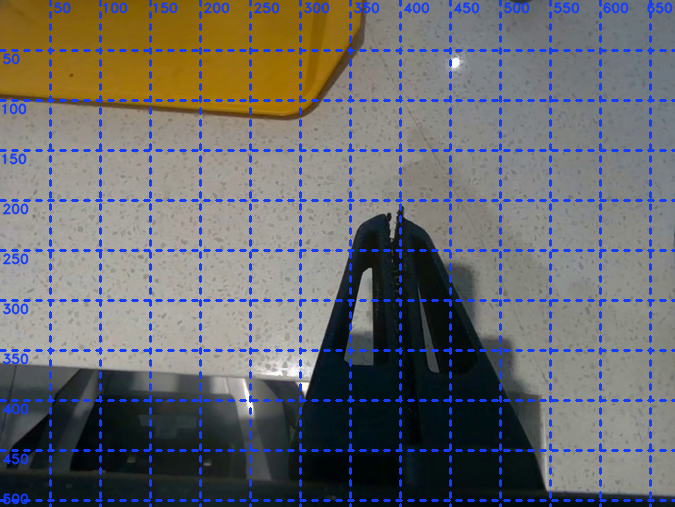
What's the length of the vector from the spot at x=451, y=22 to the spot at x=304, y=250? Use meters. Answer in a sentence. The distance is about 0.218 metres.
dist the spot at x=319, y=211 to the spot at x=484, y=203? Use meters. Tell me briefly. Straight line: 0.119 metres.
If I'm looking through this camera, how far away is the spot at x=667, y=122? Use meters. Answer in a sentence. It's roughly 0.340 metres from the lens.
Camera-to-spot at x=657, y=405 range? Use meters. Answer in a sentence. It's roughly 0.295 metres from the lens.
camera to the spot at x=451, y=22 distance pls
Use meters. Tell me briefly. Estimated at 0.358 metres.
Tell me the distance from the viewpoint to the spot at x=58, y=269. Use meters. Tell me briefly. Roughly 0.309 metres from the viewpoint.
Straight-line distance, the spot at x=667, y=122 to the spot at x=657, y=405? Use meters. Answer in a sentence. They're about 0.211 metres apart.
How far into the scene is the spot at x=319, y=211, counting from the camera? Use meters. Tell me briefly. Close to 0.321 metres.
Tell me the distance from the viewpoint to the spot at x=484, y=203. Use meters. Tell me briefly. Depth: 0.324 metres.
